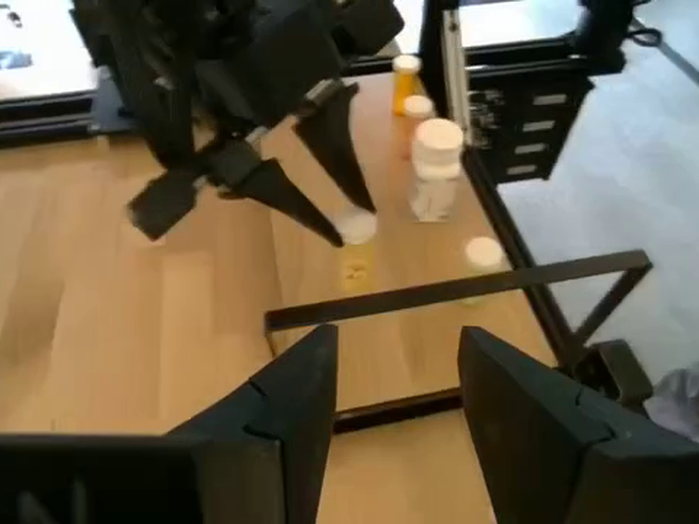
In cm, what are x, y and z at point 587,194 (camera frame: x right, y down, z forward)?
(78.4, -22.3, 153.5)

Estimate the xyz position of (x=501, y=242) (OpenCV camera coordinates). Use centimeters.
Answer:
(14.6, -1.9, 44.9)

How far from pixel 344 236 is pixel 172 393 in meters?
0.211

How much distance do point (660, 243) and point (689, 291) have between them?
0.181m

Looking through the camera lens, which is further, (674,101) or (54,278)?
(674,101)

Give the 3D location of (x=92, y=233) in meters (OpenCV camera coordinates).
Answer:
(-0.266, -0.029, 0.490)

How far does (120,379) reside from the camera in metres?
0.394

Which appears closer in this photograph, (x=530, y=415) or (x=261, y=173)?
(x=530, y=415)

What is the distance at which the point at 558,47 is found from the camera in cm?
66.2

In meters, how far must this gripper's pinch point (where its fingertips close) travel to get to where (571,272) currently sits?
0.169

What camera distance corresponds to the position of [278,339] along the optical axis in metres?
0.242

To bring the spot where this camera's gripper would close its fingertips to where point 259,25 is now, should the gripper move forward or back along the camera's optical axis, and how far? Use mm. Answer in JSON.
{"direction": "forward", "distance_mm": 100}

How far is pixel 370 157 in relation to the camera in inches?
19.58

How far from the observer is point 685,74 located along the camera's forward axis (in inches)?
78.62

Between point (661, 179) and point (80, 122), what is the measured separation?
1718 millimetres

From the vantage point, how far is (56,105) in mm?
587

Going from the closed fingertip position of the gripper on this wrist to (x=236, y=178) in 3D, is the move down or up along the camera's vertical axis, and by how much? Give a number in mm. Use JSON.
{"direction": "up", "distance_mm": 64}

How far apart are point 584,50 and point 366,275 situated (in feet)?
1.797

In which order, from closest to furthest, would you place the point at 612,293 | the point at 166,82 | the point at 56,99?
the point at 166,82 < the point at 612,293 < the point at 56,99

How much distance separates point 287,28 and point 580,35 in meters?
0.607

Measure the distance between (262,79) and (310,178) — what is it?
216 mm

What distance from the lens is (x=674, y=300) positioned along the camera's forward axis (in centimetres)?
125.8

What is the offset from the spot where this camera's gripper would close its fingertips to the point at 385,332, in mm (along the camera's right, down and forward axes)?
(16, 35, 261)

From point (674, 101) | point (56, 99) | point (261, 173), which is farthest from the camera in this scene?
point (674, 101)

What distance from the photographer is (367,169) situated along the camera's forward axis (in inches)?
19.20

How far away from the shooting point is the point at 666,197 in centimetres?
152.4

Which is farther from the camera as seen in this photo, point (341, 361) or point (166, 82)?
point (341, 361)
